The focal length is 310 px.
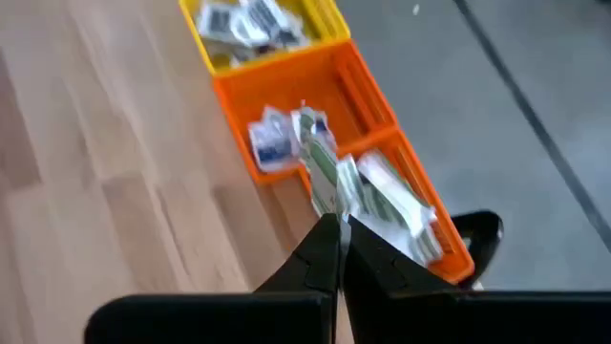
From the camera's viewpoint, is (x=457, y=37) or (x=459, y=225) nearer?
(x=459, y=225)

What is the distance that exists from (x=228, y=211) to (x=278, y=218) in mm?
50

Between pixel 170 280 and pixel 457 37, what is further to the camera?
pixel 457 37

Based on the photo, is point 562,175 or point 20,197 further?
point 562,175

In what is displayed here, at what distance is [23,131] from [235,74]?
0.21 m

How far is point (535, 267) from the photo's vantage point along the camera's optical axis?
130.7cm

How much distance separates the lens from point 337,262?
7.6cm

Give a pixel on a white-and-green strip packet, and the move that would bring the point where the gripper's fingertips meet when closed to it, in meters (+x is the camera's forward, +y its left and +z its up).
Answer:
[321, 163], offset (0.037, 0.005, 0.022)

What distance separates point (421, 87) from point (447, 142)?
288 millimetres

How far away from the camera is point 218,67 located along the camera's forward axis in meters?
0.33

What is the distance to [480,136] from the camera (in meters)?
1.44

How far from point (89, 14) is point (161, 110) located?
13.8 centimetres

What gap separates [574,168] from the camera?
148.2 centimetres

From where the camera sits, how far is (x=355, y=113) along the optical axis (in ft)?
1.16

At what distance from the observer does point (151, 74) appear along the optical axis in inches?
13.03

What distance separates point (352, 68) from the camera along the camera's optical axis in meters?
0.33

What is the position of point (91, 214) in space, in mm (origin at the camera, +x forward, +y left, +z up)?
(284, 202, -39)

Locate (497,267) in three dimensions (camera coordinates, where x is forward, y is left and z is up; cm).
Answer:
(127.9, -78.2, -39.5)
